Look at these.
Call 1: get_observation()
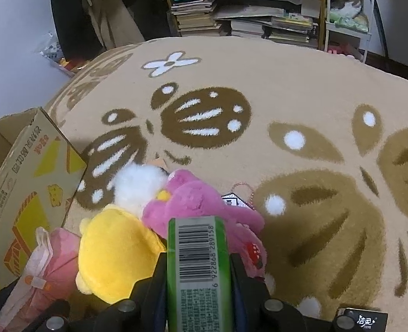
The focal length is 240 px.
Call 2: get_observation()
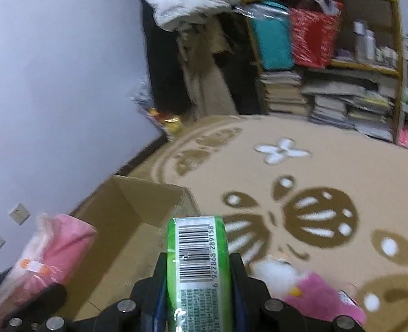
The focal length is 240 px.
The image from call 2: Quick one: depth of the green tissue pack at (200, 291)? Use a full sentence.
Looking through the camera, the green tissue pack at (200, 291) is about 85 mm away.
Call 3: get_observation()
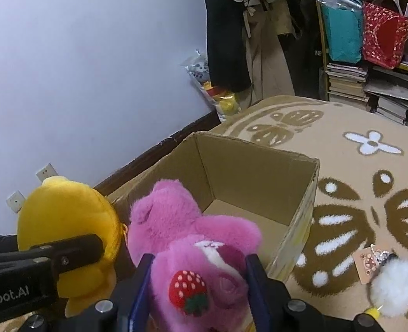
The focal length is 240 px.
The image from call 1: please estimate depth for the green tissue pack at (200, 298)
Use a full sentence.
From where the picture was taken, the green tissue pack at (200, 298) is about 84 mm away.
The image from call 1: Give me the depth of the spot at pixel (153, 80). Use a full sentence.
By my estimate, the spot at pixel (153, 80) is 380 mm from the camera.
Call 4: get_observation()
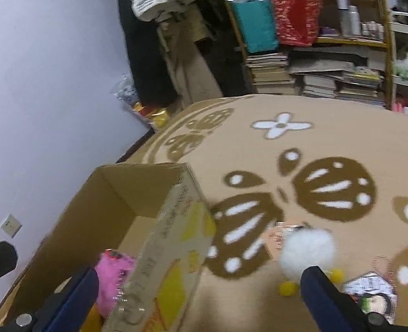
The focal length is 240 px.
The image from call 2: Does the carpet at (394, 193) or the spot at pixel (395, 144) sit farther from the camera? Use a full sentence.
In terms of distance to the camera, between the carpet at (394, 193) and the spot at pixel (395, 144) the larger belongs to the spot at pixel (395, 144).
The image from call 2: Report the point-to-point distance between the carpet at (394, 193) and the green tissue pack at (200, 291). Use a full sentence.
The carpet at (394, 193) and the green tissue pack at (200, 291) are 382 mm apart.
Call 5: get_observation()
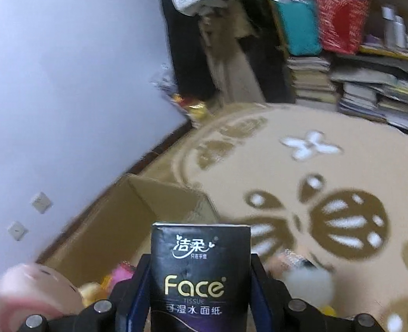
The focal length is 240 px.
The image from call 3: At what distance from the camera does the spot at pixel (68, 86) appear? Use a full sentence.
The distance from the camera to the spot at pixel (68, 86) is 899 mm.
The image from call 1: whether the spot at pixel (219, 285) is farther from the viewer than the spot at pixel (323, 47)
No.
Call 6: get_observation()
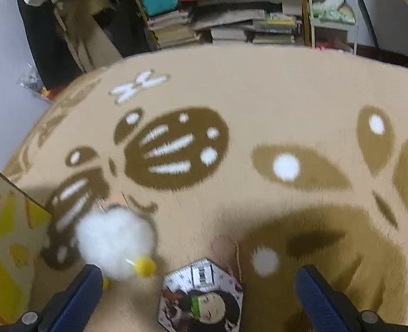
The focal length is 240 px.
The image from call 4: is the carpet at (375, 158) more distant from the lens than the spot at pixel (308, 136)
No.
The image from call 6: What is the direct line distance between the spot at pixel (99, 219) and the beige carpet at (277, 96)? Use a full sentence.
The estimated distance from the beige carpet at (277, 96) to the spot at pixel (99, 219) is 229 mm.
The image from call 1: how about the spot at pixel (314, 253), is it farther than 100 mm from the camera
Yes.
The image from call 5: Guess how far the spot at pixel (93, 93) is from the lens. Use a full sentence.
The camera is separated from the spot at pixel (93, 93) by 1066 mm.
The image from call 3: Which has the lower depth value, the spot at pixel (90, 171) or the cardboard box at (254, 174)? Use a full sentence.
Weighing the spot at pixel (90, 171) against the cardboard box at (254, 174) for camera distance, the nearer is the cardboard box at (254, 174).
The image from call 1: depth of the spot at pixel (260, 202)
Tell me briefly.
The spot at pixel (260, 202) sits 226 mm from the camera.
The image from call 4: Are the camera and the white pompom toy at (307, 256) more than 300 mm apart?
No.
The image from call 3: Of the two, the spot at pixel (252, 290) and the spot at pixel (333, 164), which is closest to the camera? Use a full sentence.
For the spot at pixel (252, 290) versus the spot at pixel (333, 164), closer to the camera is the spot at pixel (252, 290).
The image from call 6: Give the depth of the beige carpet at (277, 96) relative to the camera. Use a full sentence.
The beige carpet at (277, 96) lies at roughly 265 mm from the camera.
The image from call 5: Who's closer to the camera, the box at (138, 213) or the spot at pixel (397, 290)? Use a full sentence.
Between the box at (138, 213) and the spot at pixel (397, 290), the one that comes first in depth is the spot at pixel (397, 290).
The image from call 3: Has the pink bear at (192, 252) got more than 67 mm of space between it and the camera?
Yes.
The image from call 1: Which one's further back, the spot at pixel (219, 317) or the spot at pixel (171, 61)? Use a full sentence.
In terms of distance to the camera, between the spot at pixel (219, 317) and the spot at pixel (171, 61) the larger belongs to the spot at pixel (171, 61).
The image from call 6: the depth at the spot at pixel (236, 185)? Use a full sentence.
The camera sees the spot at pixel (236, 185) at a depth of 205 mm.
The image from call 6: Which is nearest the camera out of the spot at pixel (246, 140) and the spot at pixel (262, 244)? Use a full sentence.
In the depth comparison of the spot at pixel (246, 140) and the spot at pixel (262, 244), the closer one is the spot at pixel (262, 244).
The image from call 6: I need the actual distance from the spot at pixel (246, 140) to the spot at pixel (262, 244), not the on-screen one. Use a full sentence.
The spot at pixel (246, 140) and the spot at pixel (262, 244) are 105 mm apart.
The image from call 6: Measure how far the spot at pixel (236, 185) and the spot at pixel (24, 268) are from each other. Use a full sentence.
The straight-line distance between the spot at pixel (236, 185) and the spot at pixel (24, 268) is 239 mm.
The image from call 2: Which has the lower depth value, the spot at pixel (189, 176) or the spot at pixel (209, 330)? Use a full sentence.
The nearer to the camera, of the spot at pixel (189, 176) and the spot at pixel (209, 330), is the spot at pixel (209, 330).
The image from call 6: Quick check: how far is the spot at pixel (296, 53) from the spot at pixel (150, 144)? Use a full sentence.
As the crow flies, the spot at pixel (296, 53) to the spot at pixel (150, 144) is 267 mm.
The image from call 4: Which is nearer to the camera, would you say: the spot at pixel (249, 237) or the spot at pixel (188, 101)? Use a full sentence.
Of the spot at pixel (249, 237) and the spot at pixel (188, 101), the camera is closer to the spot at pixel (249, 237).
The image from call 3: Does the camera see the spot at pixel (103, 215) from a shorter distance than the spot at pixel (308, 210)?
Yes.
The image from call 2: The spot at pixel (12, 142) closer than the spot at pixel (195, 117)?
Yes.
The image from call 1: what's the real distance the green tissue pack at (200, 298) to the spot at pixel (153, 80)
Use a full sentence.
A straight line from the green tissue pack at (200, 298) to the spot at pixel (153, 80) would be 364 mm long.
